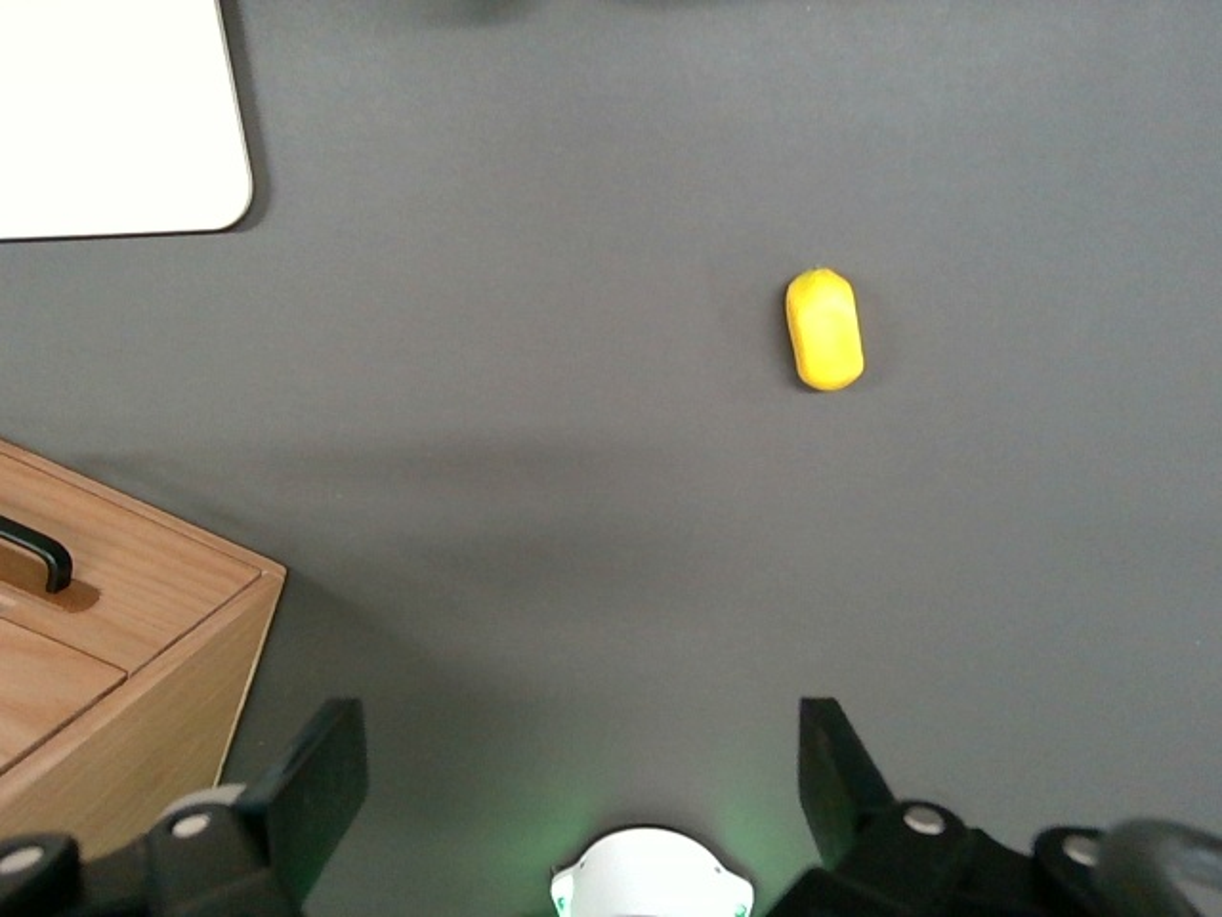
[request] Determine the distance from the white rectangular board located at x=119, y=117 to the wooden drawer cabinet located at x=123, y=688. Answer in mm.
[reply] Roughly 389 millimetres in a straight line.
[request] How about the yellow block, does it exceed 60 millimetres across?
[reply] No.
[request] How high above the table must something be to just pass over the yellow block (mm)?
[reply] It reaches 44 millimetres.
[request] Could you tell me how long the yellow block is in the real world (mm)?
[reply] Around 79 millimetres long.
